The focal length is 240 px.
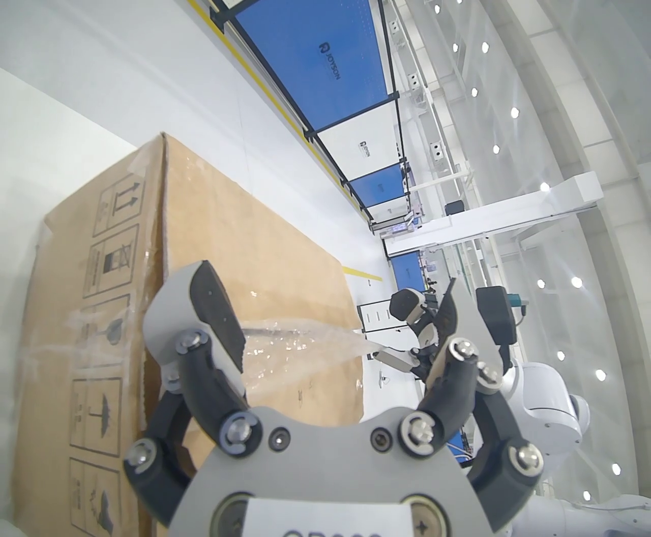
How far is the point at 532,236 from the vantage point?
528.3cm

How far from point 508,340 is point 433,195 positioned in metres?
6.565

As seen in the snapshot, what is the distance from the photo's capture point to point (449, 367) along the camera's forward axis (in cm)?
7.7

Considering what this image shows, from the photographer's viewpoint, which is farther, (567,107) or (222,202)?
(567,107)

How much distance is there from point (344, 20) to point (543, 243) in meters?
5.726

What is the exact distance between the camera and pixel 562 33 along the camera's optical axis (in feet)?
11.808

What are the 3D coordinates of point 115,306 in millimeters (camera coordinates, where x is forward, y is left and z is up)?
(116, 107, -19)

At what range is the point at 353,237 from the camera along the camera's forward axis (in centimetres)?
390.1

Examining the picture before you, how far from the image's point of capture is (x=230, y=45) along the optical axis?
1682mm

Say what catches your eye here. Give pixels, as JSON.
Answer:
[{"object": "tape", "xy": [305, 341]}]

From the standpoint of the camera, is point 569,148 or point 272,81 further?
point 569,148

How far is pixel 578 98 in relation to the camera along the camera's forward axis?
3.631 m

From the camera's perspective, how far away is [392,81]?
237.5 cm

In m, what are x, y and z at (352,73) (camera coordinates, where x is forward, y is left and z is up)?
(2.214, -0.201, 1.834)

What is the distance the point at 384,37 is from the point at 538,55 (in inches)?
168.24

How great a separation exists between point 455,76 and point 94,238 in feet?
26.149

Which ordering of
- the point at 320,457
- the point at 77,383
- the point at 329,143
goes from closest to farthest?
the point at 320,457 → the point at 77,383 → the point at 329,143

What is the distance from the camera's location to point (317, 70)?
211.9 centimetres
